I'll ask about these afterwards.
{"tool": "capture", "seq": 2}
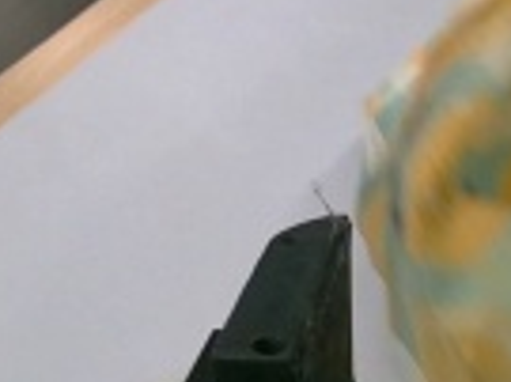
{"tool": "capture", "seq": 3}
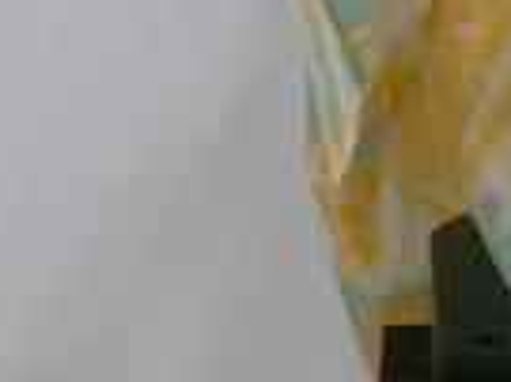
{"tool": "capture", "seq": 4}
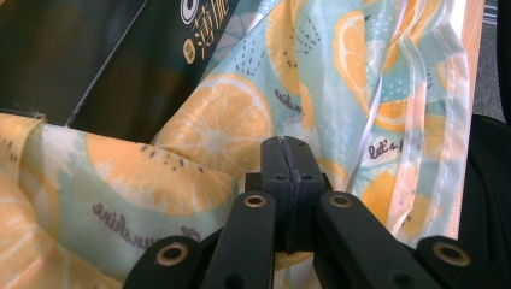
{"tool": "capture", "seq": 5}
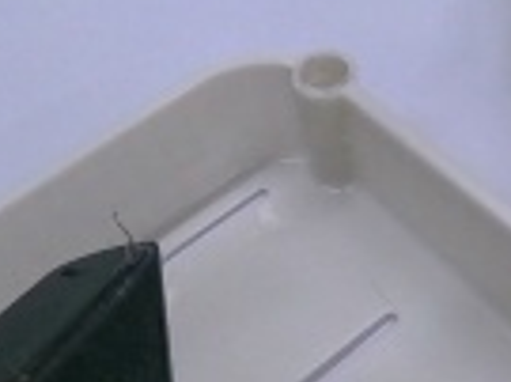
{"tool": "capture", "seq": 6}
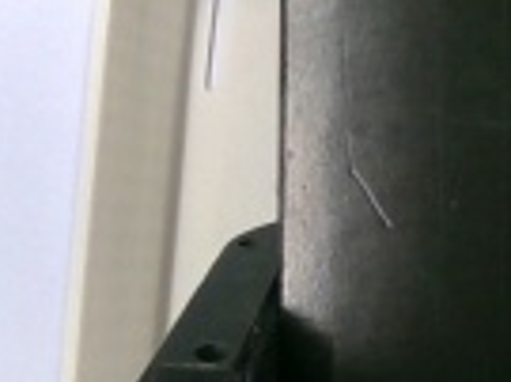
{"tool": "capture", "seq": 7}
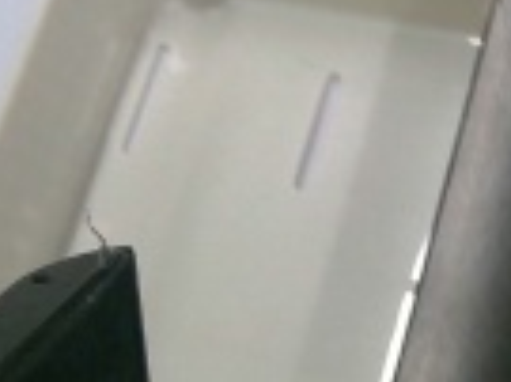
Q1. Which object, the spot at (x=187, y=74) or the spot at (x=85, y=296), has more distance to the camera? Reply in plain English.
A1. The spot at (x=187, y=74) sits farther back.

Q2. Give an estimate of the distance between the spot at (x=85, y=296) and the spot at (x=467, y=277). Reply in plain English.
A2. That's roughly 8.2 centimetres.

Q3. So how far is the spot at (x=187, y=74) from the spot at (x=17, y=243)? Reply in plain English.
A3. Around 6.8 centimetres.

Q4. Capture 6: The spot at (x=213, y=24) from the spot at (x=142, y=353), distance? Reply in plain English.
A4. My estimate is 10.2 centimetres.

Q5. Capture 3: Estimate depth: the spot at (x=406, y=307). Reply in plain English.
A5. It's about 12.1 centimetres away.

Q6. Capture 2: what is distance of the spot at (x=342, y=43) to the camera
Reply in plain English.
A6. It's 40.6 centimetres away.

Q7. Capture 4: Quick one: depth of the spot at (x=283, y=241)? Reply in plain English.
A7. Around 8.1 centimetres.

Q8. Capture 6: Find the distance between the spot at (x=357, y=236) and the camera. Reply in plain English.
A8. 8.1 centimetres, roughly.

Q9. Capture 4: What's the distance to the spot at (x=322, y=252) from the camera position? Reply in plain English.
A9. Close to 7.6 centimetres.

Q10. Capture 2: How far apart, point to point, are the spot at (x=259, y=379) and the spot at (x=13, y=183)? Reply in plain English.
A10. My estimate is 35.8 centimetres.

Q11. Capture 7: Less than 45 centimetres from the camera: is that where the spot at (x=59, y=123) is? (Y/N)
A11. Y.

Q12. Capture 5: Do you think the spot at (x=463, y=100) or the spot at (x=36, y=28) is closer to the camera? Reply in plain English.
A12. The spot at (x=463, y=100) is in front.

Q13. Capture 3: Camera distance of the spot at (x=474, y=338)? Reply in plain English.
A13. About 7.8 centimetres from the camera.

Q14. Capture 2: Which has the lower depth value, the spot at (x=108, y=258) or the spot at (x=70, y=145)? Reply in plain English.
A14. The spot at (x=108, y=258), by the look of it.

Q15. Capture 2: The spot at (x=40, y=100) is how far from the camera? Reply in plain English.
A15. It's roughly 46.2 centimetres from the lens.

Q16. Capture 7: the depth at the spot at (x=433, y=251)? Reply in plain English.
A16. Roughly 15.1 centimetres.

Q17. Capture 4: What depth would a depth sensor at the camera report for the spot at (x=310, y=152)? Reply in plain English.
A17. The spot at (x=310, y=152) sits about 9.3 centimetres away.

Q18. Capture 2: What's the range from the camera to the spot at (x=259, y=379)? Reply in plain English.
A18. The spot at (x=259, y=379) sits about 7.6 centimetres away.

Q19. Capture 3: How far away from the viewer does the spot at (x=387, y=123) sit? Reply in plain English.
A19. Somewhere near 11.0 centimetres.

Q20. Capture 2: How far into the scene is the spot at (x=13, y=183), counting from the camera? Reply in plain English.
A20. Depth: 41.6 centimetres.

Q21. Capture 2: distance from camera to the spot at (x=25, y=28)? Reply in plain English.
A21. It's roughly 191.0 centimetres from the lens.

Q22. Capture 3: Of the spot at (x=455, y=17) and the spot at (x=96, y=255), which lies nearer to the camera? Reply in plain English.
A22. It's the spot at (x=455, y=17).

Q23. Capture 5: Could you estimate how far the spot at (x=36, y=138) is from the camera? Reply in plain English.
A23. The camera is 27.2 centimetres from the spot at (x=36, y=138).

